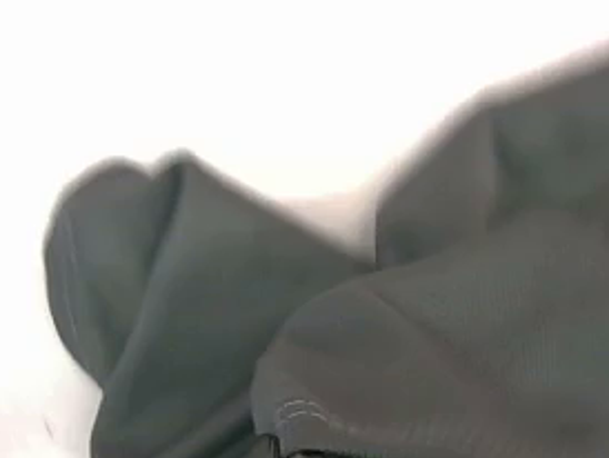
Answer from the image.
viewer distance to the t-shirt at pixel x=556, y=352 ... 0.196 metres
the point at x=532, y=116 range from camera ... 0.245 metres
range to the point at x=167, y=221 ... 0.225 metres
straight-line distance the point at x=167, y=221 to the t-shirt at pixel x=556, y=352 ... 0.102 metres
distance camera to the point at x=198, y=41 ... 0.252 metres
real distance the point at x=503, y=132 to the point at x=198, y=41 ... 0.088 metres
the point at x=356, y=127 distance from lens ... 0.253 metres
estimated depth of the point at x=136, y=359 ... 0.217 metres
